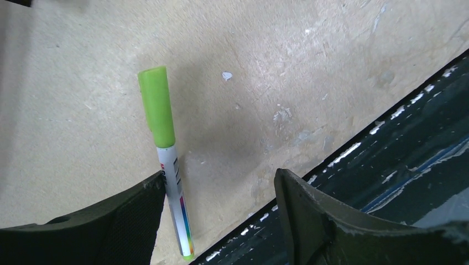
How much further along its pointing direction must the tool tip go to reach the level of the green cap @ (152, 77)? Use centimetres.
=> 1.1 cm
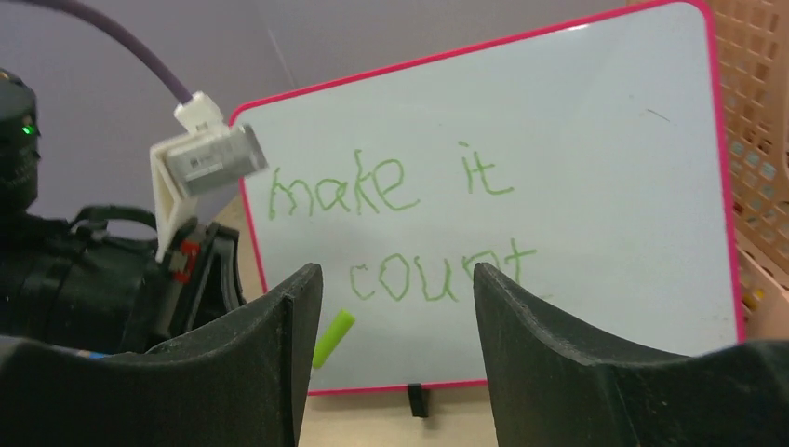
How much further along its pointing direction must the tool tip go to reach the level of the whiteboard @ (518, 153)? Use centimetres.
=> 18.4 cm
